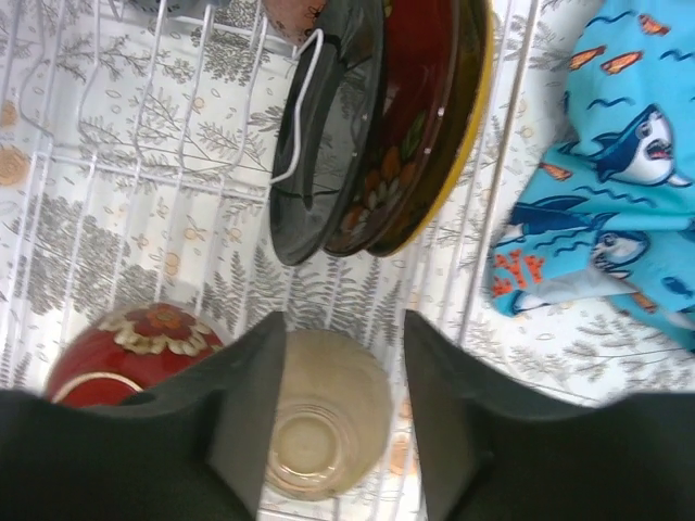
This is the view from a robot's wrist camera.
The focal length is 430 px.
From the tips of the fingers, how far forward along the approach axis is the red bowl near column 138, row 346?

around 4.0 centimeters

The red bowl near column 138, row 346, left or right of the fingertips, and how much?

left: 12.1 centimeters

